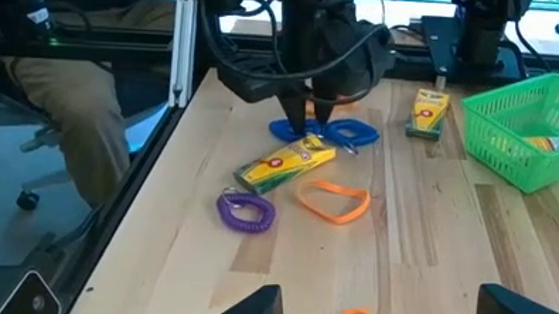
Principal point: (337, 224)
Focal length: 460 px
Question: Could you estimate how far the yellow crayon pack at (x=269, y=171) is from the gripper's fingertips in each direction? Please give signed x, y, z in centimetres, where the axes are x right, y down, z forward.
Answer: (-8.2, -6.5, 31.8)

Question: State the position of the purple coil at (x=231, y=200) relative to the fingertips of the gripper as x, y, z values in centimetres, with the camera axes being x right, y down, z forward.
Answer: (-11.2, -3.8, 29.8)

